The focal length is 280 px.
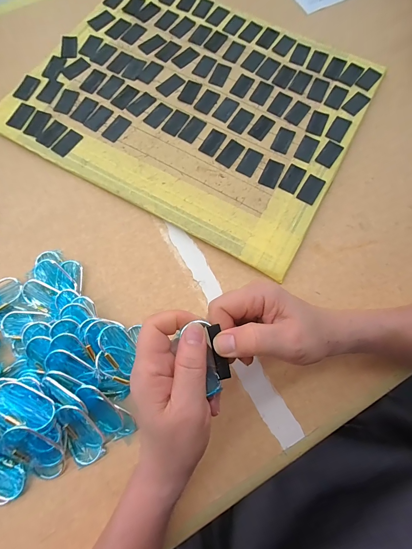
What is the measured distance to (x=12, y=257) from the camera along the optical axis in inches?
13.72

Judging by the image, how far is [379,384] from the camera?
0.968ft

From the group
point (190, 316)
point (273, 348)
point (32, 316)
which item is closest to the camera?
point (273, 348)

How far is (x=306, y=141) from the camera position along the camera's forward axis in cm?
39.0

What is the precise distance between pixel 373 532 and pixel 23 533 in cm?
31.6

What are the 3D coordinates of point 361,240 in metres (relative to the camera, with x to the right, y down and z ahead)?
(0.200, -0.043, 0.357)

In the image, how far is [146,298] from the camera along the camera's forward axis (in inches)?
13.20

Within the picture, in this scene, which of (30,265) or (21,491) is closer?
(21,491)

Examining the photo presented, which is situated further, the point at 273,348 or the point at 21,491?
the point at 21,491

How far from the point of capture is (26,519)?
10.53 inches

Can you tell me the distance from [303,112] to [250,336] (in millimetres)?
366

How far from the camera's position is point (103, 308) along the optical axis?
330 millimetres

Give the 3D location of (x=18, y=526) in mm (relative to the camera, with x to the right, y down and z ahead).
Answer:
(-180, 242, 266)

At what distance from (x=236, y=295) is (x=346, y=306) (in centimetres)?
17.6

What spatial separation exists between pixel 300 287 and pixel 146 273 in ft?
0.624

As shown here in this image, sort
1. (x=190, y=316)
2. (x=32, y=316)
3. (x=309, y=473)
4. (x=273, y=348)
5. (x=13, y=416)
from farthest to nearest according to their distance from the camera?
(x=309, y=473), (x=32, y=316), (x=13, y=416), (x=190, y=316), (x=273, y=348)

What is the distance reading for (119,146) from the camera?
0.384 meters

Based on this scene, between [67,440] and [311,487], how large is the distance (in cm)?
29.8

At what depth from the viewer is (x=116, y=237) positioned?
1.171 feet

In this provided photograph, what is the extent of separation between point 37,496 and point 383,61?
2.406 feet

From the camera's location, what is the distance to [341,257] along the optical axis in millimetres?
350

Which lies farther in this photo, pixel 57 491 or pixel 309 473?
pixel 309 473

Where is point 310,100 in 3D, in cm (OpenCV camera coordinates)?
(15.5, -25.8, 41.1)
